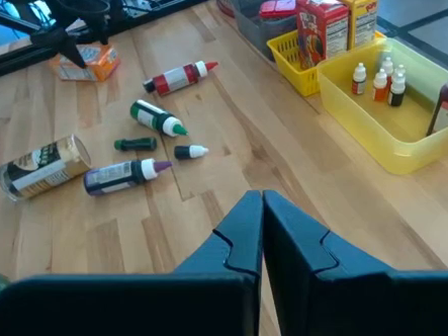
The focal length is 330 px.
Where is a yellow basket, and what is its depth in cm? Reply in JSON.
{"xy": [402, 122], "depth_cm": 44.3}
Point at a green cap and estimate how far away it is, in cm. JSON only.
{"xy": [178, 129], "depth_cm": 49.0}
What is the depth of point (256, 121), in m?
0.500
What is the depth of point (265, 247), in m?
0.094
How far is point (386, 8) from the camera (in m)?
2.283
